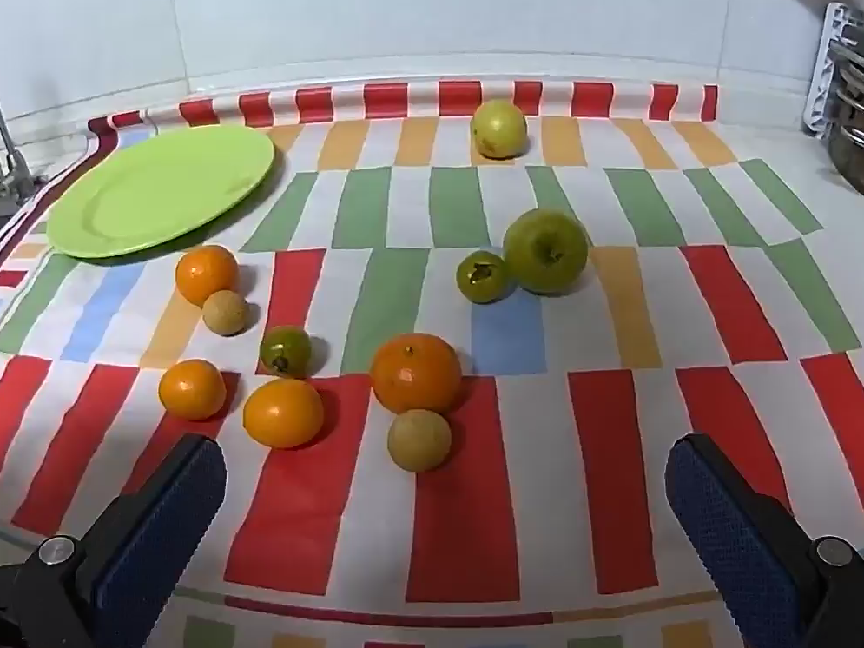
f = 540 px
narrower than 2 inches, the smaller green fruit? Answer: Yes.
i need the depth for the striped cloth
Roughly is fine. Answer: 8 inches.
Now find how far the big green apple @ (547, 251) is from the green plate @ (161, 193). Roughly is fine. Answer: 14 inches.
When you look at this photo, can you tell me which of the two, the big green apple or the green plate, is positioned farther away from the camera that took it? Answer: The green plate.
